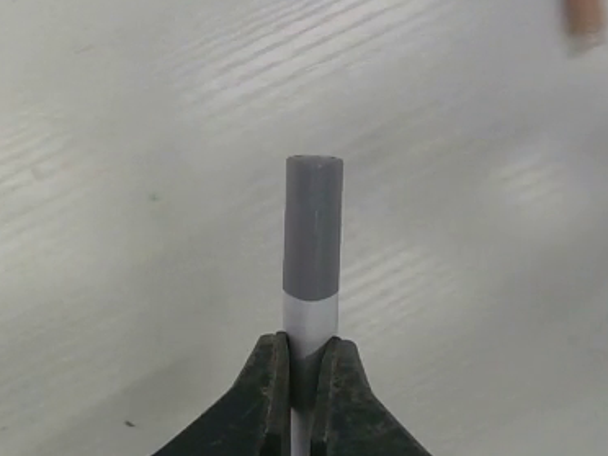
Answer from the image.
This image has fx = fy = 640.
distance camera the point at (321, 26)
Answer:
about 21.2 cm
Estimate the real-world distance between the point at (120, 36) and the point at (85, 366).
Answer:
about 10.0 cm
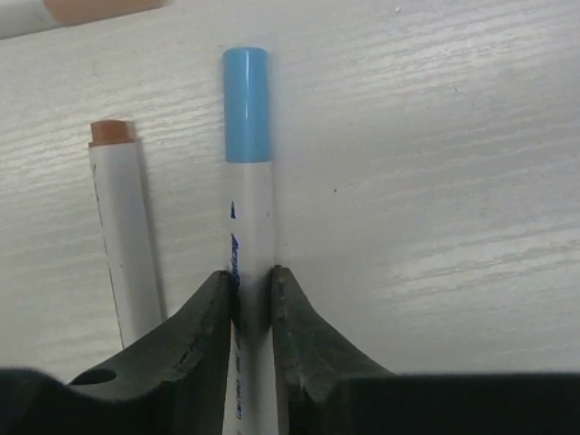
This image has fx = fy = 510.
distance camera the point at (259, 315)
Answer:
about 14.5 cm
Estimate the real-world distance between the point at (157, 351) and the point at (250, 4).
Answer:
about 9.2 cm
